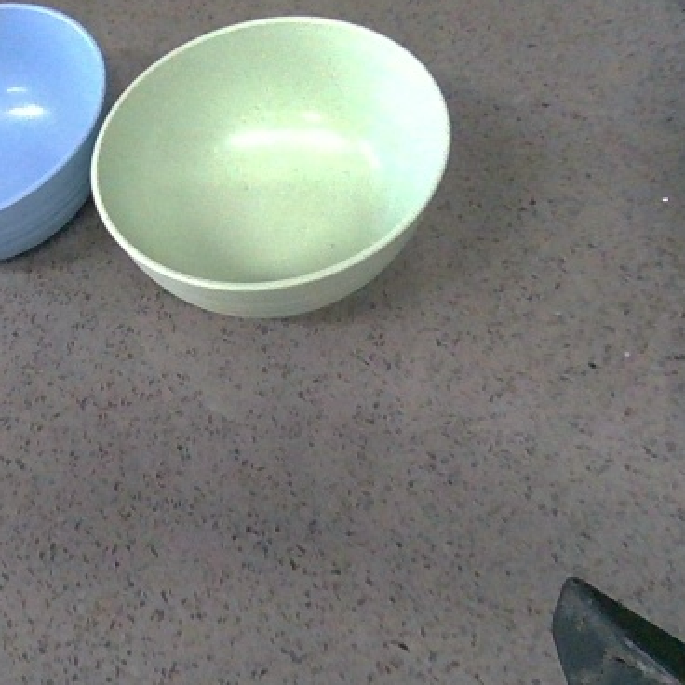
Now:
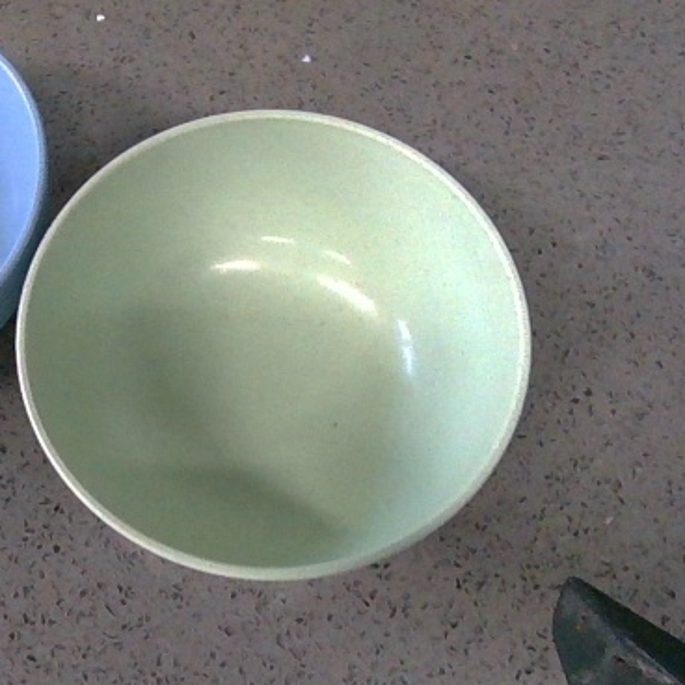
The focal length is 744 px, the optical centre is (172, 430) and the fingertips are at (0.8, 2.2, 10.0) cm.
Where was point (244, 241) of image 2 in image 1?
[253, 119]
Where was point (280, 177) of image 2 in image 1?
[272, 66]
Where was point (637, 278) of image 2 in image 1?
[565, 121]
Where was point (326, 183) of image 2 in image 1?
[306, 65]
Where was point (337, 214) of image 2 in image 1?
[316, 87]
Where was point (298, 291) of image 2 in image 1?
[296, 150]
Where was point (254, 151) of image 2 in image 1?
[251, 49]
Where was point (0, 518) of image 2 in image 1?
[88, 341]
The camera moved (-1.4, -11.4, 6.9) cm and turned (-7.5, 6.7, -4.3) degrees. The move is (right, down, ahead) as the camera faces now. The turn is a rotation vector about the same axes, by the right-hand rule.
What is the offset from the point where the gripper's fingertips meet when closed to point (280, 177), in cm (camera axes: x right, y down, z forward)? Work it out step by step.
In image 1: (272, 66)
Lens distortion: small
With the camera's turn undone = (272, 66) rotated by (7.5, -6.7, 4.3) degrees = (221, -52)
Shift in y = -52 − 177 = -229 px
Pixels from centre = -52 − 430 = -482 px
Depth = (focal length × move down − pixels from centre × move ahead) ÷ shift = (744 × (-11.4) − (-482) × 6.9) ÷ (-229) = (-8481.6 − (-3325.8)) ÷ (-229) = -5155.8 ÷ (-229) = 22.5 cm
Right of the camera = (x − centre x) × depth ÷ focal length = (280 − 172) × 22.5 ÷ 744 = 3.3 cm
Down from the camera = (y − centre y) × depth ÷ focal length = (177 − 430) × 22.5 ÷ 744 = -7.7 cm
From the fingertips = (right, down, depth) − fingertips = (3.3, -7.7, 22.5) − (0.8, 2.2, 10.0) = (2.5, -9.9, 12.5) cm
Is that point where the fingertips would close? no
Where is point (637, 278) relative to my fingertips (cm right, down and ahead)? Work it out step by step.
In image 1: (565, 121)
Lens distortion: small
With the camera's turn undone = (565, 121) rotated by (7.5, -6.7, 4.3) degrees = (505, 49)
Shift in y = 49 − 278 = -229 px
Pixels from centre = 49 − 430 = -381 px
Depth = (focal length × move down − pixels from centre × move ahead) ÷ shift = (744 × (-11.4) − (-381) × 6.9) ÷ (-229) = (-8481.6 − (-2628.9)) ÷ (-229) = -5852.7 ÷ (-229) = 25.6 cm
Right of the camera ≈ 16.2 cm
Down from the camera ≈ -5.3 cm
From the fingertips = (right, down, depth) − fingertips = (16.2, -5.3, 25.6) − (0.8, 2.2, 10.0) = (15.4, -7.5, 15.6) cm
Is that point where the fingertips would close? no
